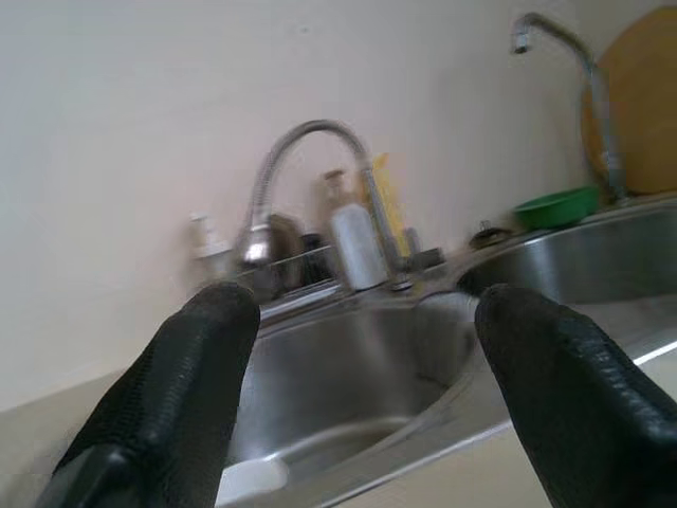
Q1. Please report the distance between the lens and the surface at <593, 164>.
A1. 78.6 cm

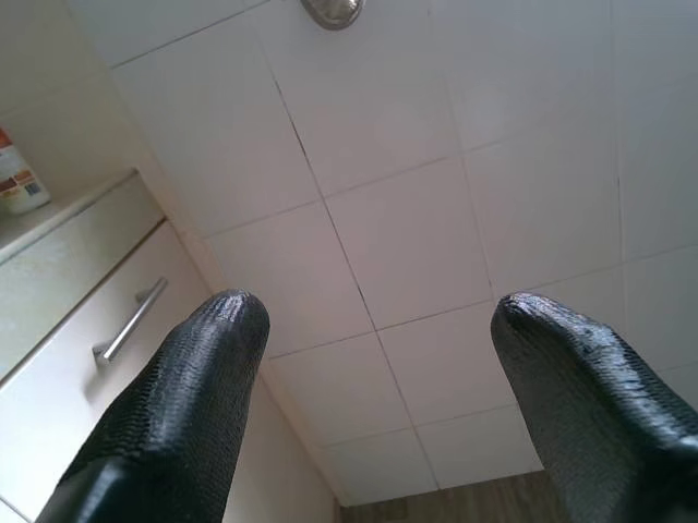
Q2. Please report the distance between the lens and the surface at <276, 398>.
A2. 80.4 cm

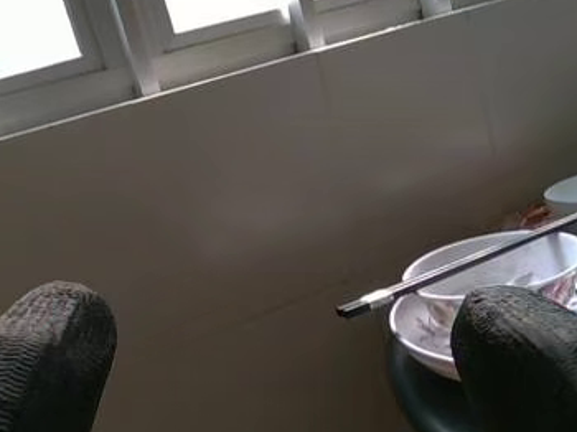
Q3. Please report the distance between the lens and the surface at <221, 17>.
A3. 71.9 cm

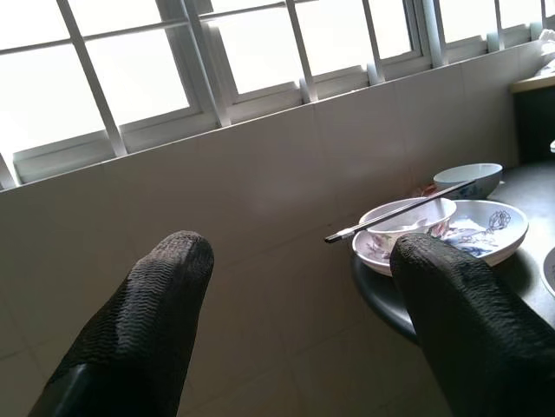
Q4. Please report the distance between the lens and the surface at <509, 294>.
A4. 6.7 cm

